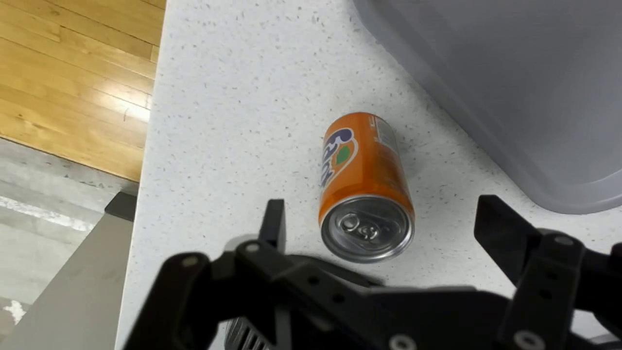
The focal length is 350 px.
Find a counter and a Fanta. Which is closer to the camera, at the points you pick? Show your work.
Counter: at (233, 122), depth ≈ 28.5 cm
Fanta: at (367, 177), depth ≈ 20.0 cm
Depths: 20.0 < 28.5
Closer to the camera: Fanta
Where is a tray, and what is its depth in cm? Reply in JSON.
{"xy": [544, 96], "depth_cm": 25.7}
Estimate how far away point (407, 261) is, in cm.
36.7
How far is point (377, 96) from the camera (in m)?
0.27
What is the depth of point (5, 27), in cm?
111.9
